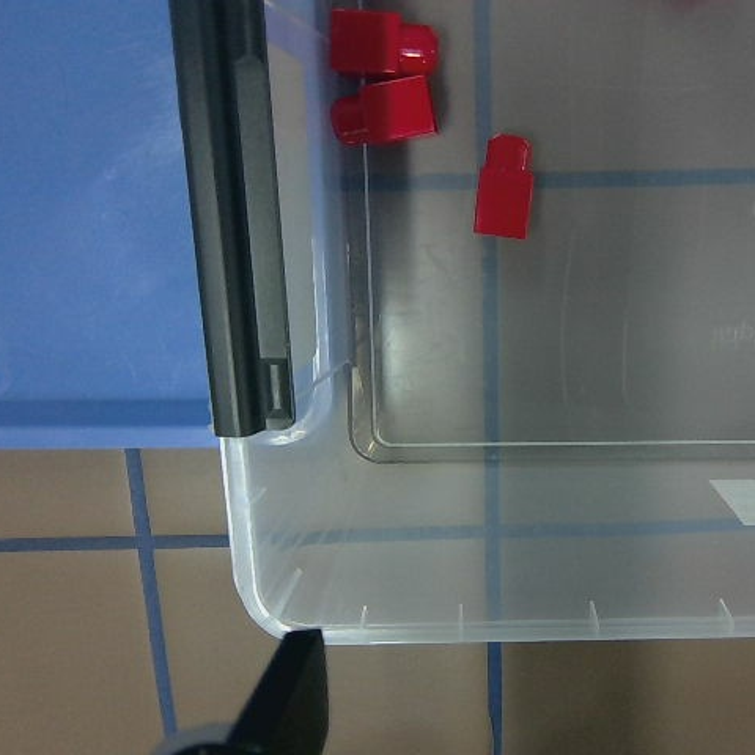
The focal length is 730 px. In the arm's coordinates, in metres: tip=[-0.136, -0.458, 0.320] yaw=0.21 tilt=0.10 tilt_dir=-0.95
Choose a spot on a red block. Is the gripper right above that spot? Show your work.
Red block: at (502, 195)
Spot straight below the gripper: (489, 368)
Error right in the picture ≈ 0.008 m
Error up in the picture ≈ 0.108 m
Picture right, in the arm's axes = (cos(yaw), sin(yaw)) = (cos(0.21), sin(0.21)) = (0.978, 0.208)
Picture up, in the arm's axes = (-sin(yaw), cos(yaw)) = (-0.208, 0.978)
Move = error right · picture right + error up · picture up = 0.008 · (0.978, 0.208) + 0.108 · (-0.208, 0.978) = (-0.015, 0.107) m
Goal = tip + move = (-0.136, -0.458) + (-0.015, 0.107) = (-0.151, -0.351) m
Length of the move = √((-0.015)² + 0.107²) = 0.108 m
Lined up (within 0.02 m)? 0.108 ≥ 0.02, so no
